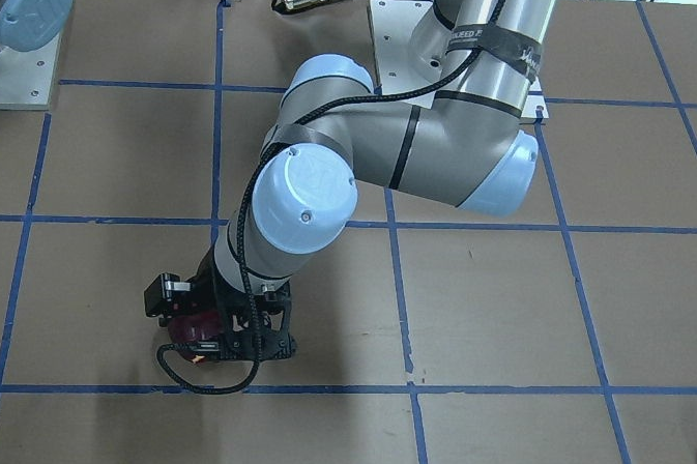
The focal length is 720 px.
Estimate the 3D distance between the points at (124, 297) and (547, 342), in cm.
53.4
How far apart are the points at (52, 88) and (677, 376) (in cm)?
93.7
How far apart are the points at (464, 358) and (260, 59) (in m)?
0.563
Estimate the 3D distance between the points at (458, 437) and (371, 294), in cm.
20.9
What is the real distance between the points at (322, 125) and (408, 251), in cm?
40.2
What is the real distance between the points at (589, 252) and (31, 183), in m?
0.765
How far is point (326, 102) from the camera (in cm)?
60.6
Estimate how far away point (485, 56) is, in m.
0.586
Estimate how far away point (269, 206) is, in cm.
55.0
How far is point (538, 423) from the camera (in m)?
0.855
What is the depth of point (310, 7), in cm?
117.0
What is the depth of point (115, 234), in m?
0.951
